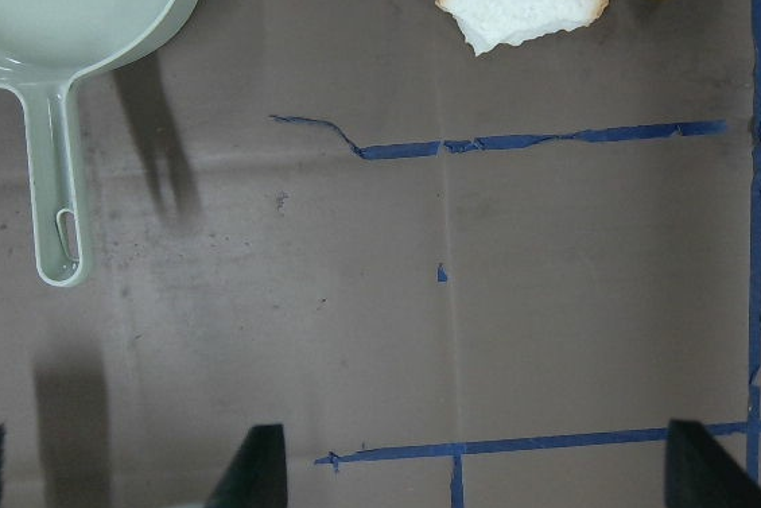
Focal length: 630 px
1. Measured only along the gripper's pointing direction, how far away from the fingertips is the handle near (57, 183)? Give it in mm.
237
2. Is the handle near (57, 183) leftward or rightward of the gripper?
left
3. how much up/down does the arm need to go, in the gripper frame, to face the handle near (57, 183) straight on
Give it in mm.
up: 49
